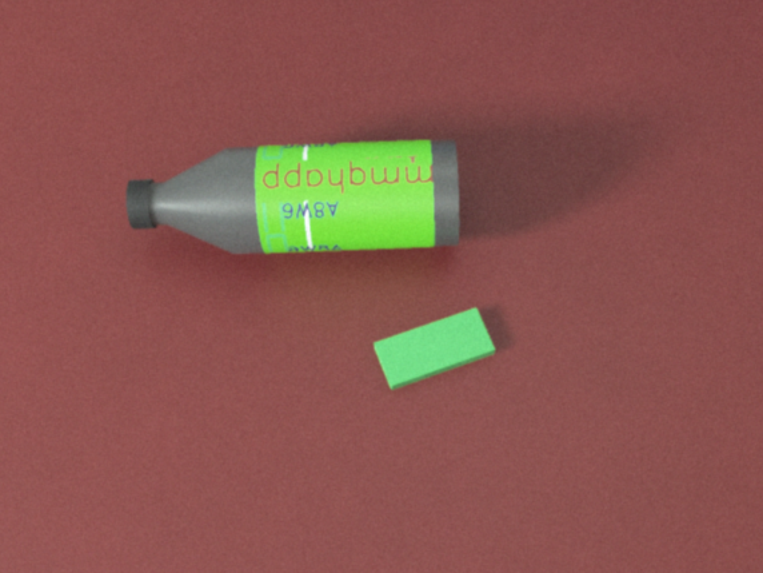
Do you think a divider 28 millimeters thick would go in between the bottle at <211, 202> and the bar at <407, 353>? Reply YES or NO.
YES
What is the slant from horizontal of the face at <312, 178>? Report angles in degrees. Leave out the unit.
11
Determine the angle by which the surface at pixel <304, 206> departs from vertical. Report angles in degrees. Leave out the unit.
50
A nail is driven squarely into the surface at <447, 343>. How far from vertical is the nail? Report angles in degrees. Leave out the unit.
0
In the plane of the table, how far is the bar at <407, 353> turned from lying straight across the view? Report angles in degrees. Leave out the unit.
20
